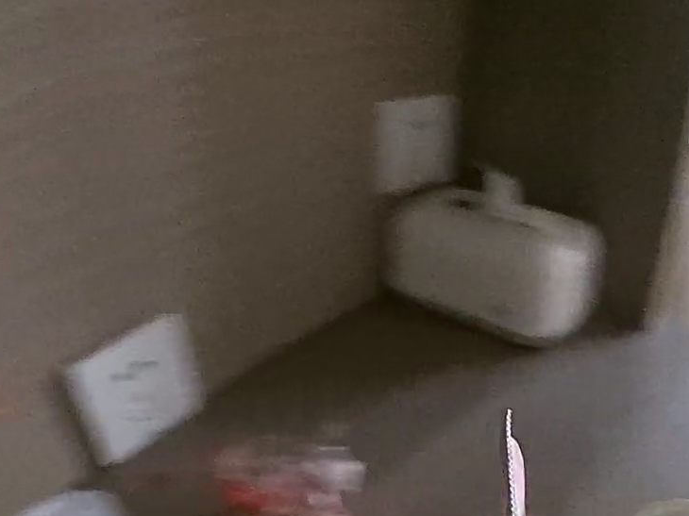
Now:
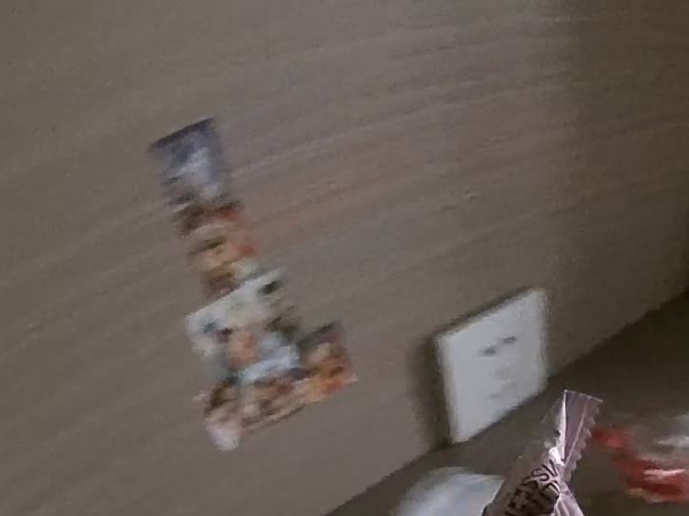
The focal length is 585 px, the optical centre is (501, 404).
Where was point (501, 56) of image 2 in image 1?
[117, 89]
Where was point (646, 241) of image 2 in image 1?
[308, 252]
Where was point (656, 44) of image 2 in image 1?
[310, 51]
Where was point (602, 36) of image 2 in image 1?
[238, 51]
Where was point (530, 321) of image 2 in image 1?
[167, 344]
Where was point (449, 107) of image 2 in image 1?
[63, 148]
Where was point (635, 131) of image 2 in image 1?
[282, 143]
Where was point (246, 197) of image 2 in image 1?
out of view
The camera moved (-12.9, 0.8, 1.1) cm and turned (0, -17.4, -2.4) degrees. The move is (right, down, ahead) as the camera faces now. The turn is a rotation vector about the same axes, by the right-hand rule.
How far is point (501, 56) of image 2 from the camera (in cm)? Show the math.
Same point in image 1: (117, 89)
Lens distortion: too large to triangulate
Estimated depth: about 28.4 cm
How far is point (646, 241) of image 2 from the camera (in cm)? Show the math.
Same point in image 1: (308, 252)
Lens distortion: too large to triangulate
Estimated depth: about 45.1 cm
